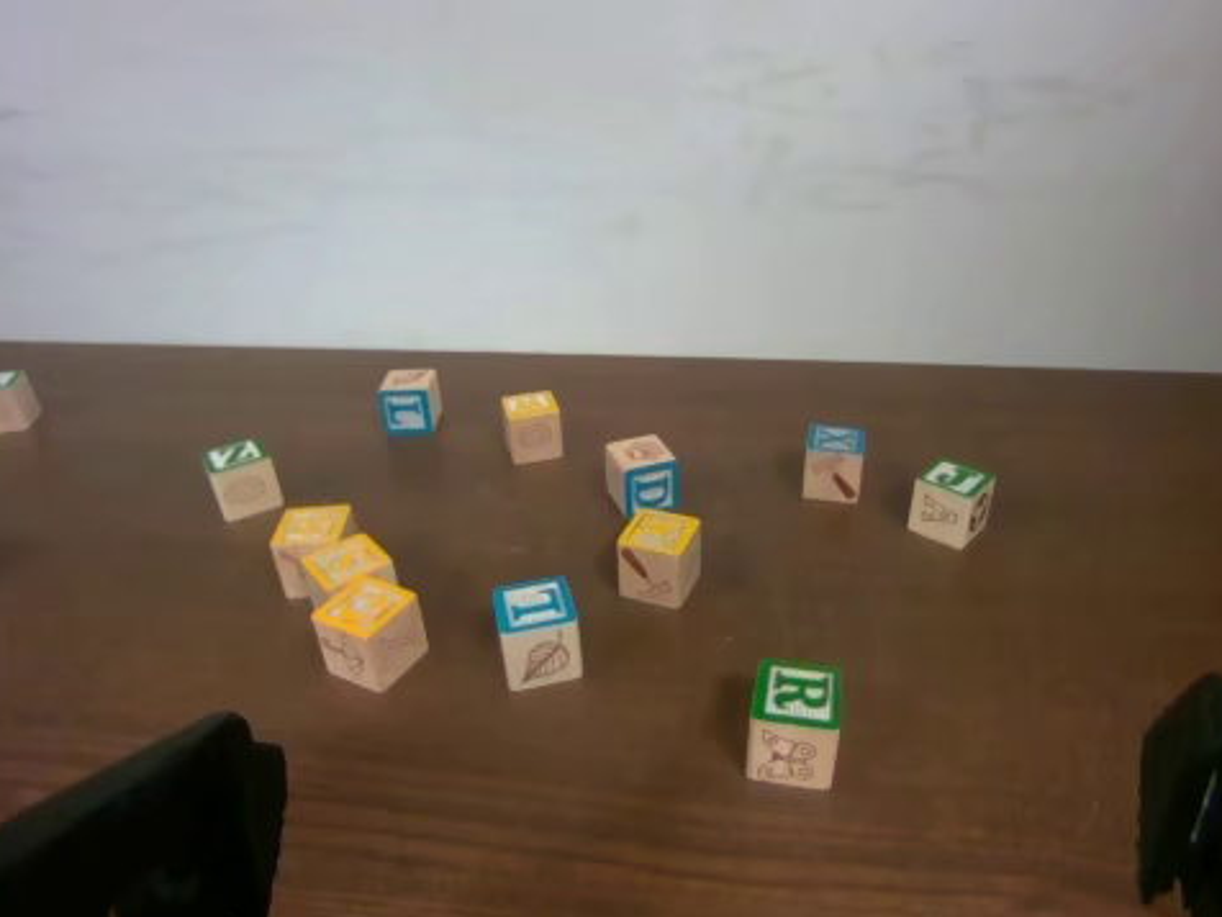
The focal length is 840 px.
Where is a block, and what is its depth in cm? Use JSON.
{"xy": [797, 707], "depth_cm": 28.4}
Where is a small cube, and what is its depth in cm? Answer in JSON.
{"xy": [951, 502], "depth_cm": 40.6}
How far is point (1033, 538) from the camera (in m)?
0.42
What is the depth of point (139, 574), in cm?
40.3
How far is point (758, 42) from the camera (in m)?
0.52
